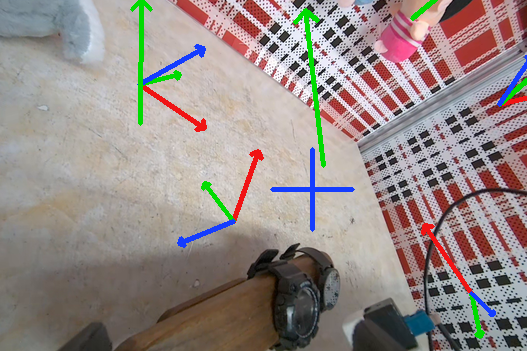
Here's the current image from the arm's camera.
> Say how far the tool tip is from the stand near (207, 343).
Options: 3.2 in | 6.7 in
3.2 in
